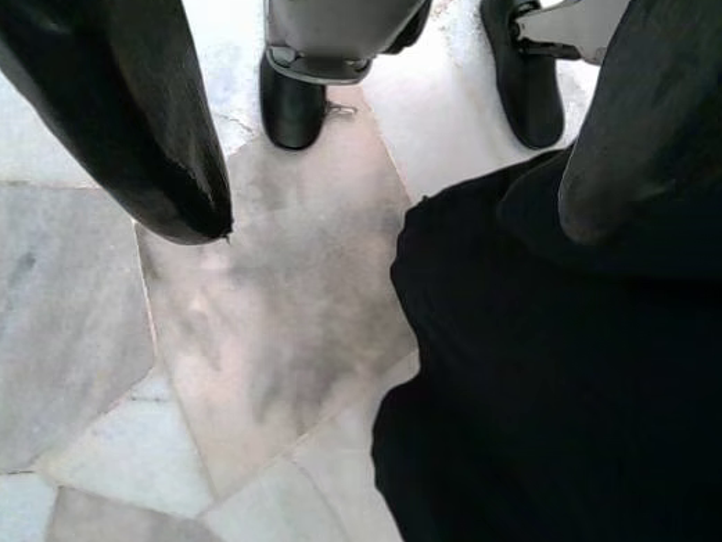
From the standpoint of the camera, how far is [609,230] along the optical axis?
0.09m

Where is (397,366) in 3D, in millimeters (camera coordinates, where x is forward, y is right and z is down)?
(666, 43, 116)

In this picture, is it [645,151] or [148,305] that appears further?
[148,305]

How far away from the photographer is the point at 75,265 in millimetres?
607

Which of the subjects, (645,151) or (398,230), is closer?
(645,151)

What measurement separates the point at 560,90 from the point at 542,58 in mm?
55

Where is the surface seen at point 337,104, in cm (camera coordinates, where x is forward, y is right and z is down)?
(62.5, -2.7, -18.8)

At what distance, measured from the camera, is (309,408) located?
66.1cm

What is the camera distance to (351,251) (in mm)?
645

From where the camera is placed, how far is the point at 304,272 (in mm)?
641

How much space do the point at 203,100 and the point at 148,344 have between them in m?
0.59

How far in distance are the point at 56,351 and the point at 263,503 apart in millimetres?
296

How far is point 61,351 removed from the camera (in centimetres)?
61.6

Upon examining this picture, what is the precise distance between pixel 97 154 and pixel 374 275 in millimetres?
588

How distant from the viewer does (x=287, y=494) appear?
26.37 inches

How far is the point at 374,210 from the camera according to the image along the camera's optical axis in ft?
2.11

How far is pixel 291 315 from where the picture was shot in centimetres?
64.5

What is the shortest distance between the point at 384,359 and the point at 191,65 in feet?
1.97

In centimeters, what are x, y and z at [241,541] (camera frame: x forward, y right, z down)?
(66.9, -14.5, 32.9)

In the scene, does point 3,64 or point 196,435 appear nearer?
point 3,64

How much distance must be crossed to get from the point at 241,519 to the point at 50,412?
0.25 m
